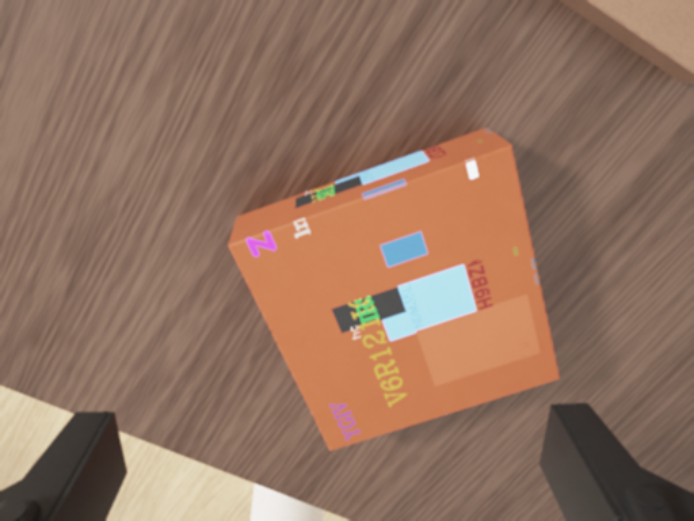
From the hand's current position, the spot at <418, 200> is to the right.
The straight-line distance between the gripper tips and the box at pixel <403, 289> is twelve centimetres.
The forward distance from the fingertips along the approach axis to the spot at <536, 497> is sixteen centimetres.
